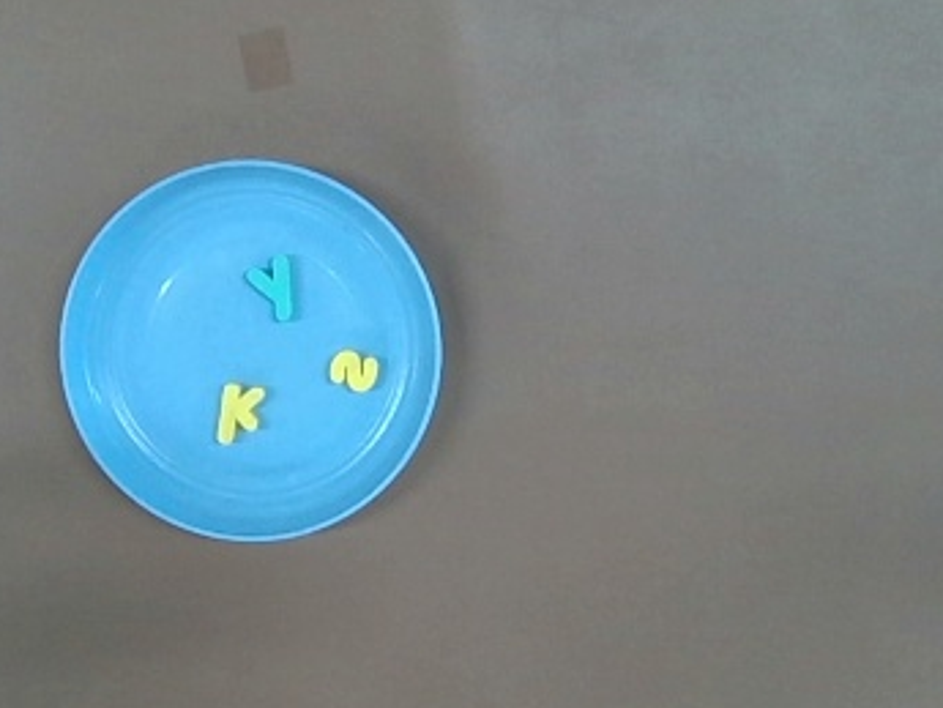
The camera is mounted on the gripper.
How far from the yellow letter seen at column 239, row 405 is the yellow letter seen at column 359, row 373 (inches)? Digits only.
2.6
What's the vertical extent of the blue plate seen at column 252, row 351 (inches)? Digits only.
0.8
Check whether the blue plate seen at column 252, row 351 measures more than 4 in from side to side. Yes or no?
yes
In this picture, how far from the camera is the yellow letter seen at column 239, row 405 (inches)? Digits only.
22.3
